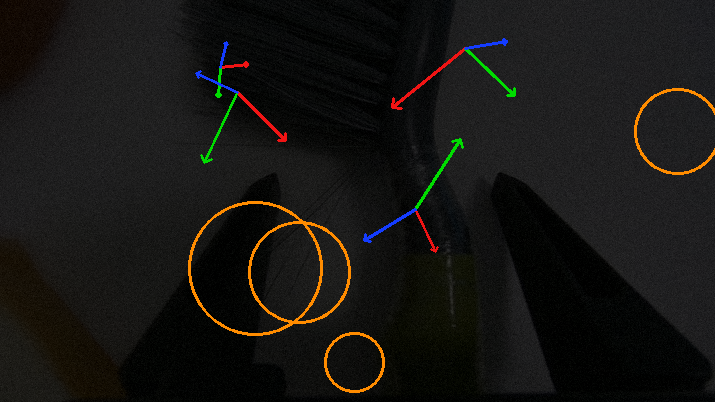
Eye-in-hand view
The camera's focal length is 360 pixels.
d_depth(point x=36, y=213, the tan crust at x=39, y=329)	2.3 centimetres
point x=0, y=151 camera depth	12.4 centimetres
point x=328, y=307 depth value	11.3 centimetres
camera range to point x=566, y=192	11.7 centimetres
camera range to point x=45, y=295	10.8 centimetres
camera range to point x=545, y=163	11.9 centimetres
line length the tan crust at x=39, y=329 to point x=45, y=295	1.6 centimetres
